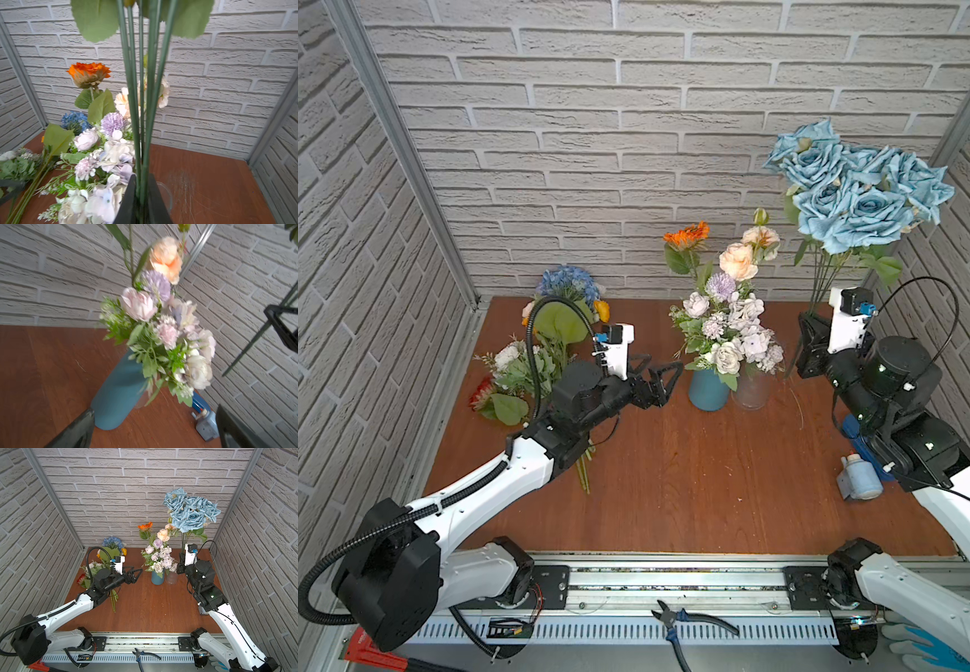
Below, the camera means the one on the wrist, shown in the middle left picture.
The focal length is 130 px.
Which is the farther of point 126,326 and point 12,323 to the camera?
point 12,323

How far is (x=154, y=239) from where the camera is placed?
0.533 m

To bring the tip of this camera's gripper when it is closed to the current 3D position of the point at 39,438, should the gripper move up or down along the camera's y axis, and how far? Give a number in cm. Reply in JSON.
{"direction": "down", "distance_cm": 13.5}

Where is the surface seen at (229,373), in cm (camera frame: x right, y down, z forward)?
(41.1, 18.1, 61.2)

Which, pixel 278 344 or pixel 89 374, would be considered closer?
pixel 89 374

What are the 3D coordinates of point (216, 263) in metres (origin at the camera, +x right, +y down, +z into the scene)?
(0.347, -0.347, 0.637)

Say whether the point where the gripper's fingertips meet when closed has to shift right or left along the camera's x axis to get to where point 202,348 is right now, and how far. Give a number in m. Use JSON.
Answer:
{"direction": "right", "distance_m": 0.085}

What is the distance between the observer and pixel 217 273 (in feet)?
2.083

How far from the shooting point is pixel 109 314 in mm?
172

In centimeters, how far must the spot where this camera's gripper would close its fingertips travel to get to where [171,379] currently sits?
8.4

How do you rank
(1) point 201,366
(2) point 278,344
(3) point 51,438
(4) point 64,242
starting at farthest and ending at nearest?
(2) point 278,344
(4) point 64,242
(3) point 51,438
(1) point 201,366

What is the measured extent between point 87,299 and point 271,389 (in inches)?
33.82

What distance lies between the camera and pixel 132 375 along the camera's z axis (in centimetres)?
24.5

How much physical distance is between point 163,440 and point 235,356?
1.593 ft

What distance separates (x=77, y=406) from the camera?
1.075ft

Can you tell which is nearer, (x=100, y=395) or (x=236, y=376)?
(x=100, y=395)

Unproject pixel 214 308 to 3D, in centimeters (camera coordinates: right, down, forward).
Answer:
(34.8, -13.4, 64.7)

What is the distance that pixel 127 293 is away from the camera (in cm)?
18.4

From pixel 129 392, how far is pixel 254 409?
64.7cm

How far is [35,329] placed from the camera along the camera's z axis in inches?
17.10

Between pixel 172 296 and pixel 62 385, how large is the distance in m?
0.355

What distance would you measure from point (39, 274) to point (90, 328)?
0.784ft

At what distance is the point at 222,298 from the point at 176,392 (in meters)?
0.609

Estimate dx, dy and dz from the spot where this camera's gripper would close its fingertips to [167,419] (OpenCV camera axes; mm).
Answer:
(63, 220, 339)

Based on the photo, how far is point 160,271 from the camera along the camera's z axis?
23.6 cm

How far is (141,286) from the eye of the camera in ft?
0.668

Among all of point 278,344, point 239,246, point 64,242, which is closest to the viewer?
point 64,242
